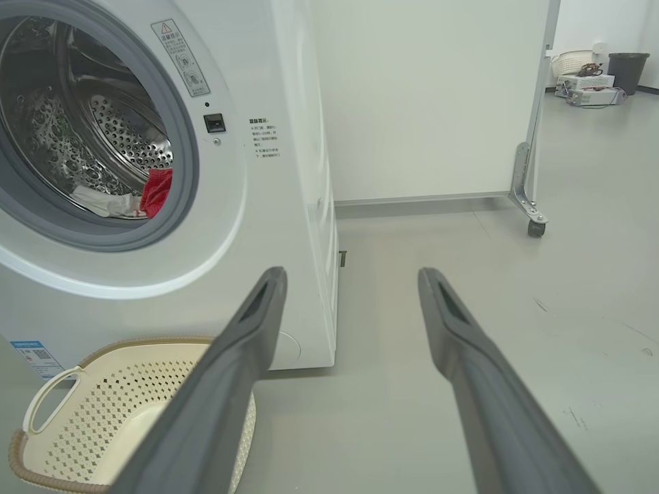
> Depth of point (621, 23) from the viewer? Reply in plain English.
It's roughly 230.3 cm from the lens.
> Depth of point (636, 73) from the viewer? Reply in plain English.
It's roughly 228.4 cm from the lens.
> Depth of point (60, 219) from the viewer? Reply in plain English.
It's roughly 48.2 cm from the lens.
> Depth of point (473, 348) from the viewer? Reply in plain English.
It's roughly 7.3 cm from the lens.
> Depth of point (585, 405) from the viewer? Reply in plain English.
It's roughly 49.7 cm from the lens.
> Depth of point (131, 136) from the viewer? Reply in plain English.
It's roughly 67.2 cm from the lens.
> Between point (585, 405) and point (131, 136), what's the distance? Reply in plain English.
Around 93.0 cm.
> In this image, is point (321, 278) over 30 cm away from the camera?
yes
